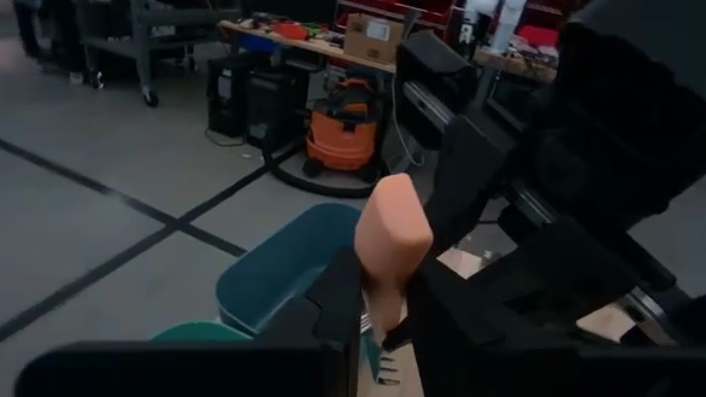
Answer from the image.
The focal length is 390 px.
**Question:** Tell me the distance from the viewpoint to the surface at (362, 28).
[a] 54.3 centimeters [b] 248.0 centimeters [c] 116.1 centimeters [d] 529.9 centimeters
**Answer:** [b] 248.0 centimeters

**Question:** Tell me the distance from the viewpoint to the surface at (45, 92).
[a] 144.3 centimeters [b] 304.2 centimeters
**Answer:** [b] 304.2 centimeters

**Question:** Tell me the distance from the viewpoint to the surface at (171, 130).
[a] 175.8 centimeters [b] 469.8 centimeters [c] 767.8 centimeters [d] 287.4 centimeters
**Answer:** [d] 287.4 centimeters

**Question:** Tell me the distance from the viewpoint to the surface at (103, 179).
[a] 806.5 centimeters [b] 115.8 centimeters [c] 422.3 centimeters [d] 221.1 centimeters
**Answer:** [d] 221.1 centimeters

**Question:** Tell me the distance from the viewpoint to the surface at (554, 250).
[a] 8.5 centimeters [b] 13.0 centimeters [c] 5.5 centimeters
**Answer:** [b] 13.0 centimeters

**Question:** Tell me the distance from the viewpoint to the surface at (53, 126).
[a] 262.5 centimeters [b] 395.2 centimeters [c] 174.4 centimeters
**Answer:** [a] 262.5 centimeters

